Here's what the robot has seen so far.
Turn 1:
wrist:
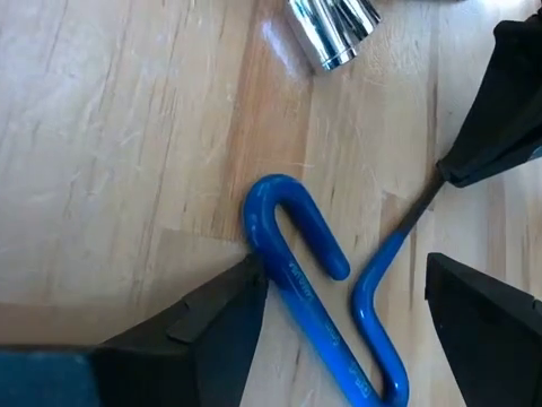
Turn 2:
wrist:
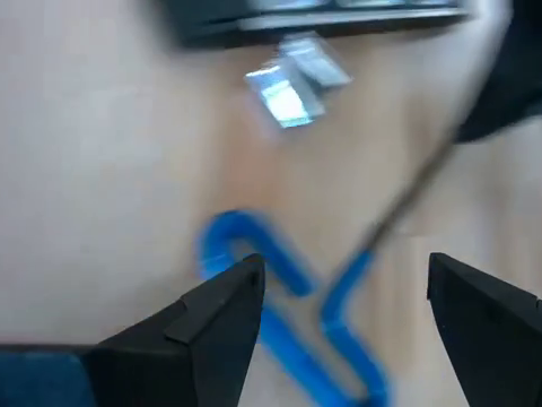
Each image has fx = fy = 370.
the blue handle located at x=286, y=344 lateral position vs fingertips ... left by 2 centimetres
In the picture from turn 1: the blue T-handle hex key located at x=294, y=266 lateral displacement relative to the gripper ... left by 2 centimetres
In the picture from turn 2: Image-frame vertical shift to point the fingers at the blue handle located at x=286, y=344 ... down
